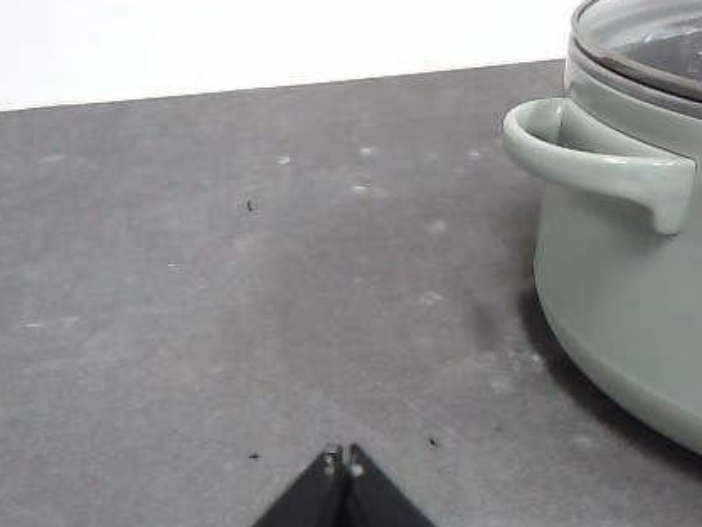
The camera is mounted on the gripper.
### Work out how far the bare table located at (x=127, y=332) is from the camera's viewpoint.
39.1 cm

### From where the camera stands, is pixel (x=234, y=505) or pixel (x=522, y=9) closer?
pixel (x=234, y=505)

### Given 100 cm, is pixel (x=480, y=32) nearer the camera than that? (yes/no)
yes

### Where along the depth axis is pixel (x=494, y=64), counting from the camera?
77.9 cm

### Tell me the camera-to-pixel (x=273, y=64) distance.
77.2 cm

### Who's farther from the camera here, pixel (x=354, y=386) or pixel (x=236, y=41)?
pixel (x=236, y=41)

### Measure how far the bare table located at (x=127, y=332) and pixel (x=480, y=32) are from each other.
53.3 cm

